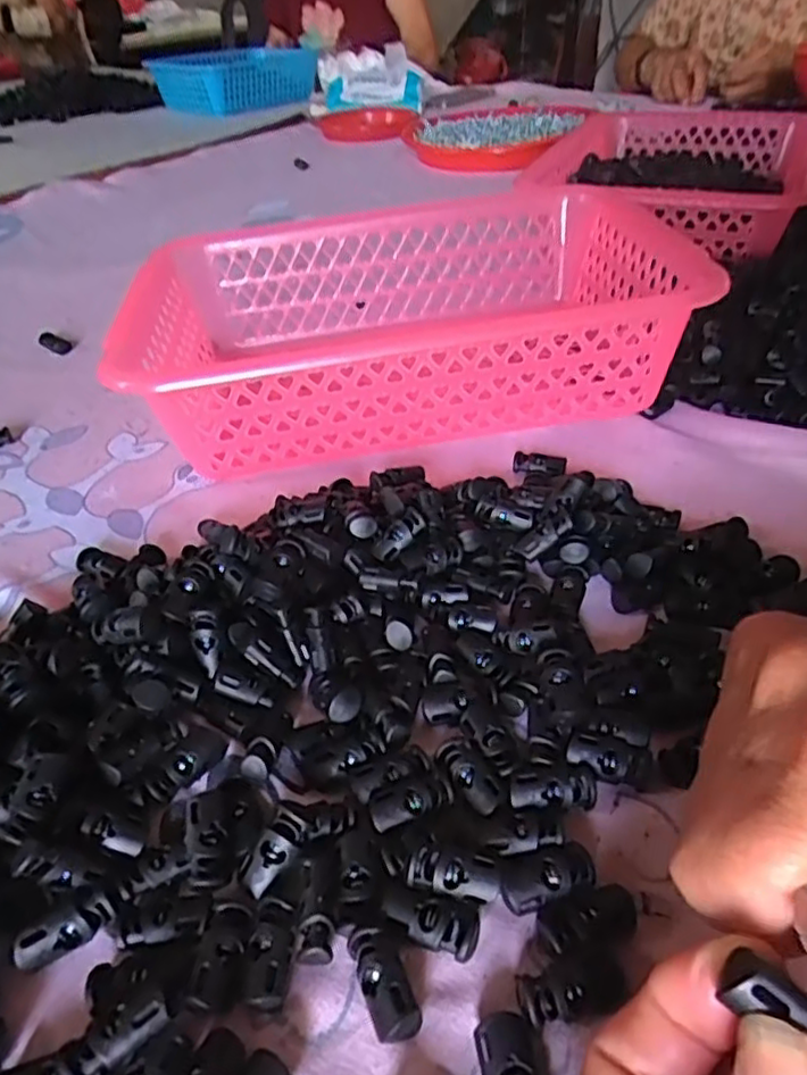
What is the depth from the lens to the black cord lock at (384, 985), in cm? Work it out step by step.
Edges: (364, 926), (404, 1042)
Real span parallel to the image plane ≈ 3.3 cm
Span in the image = √((404 - 364)² + (1042 - 926)²) = 123 px
Focal length ≈ 720 px
Depth = focal length · real span / span in the image = 720 · 3.3 / 123 = 19.3 cm
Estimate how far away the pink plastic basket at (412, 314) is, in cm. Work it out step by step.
Edges: (98, 375), (729, 280)
Real span parallel to the image plane ≈ 38.4 cm
Span in the image = √((729 - 98)² + (375 - 280)²) = 638 px
Depth = focal length · real span / span in the image = 720 · 38.4 / 638 = 43.3 cm
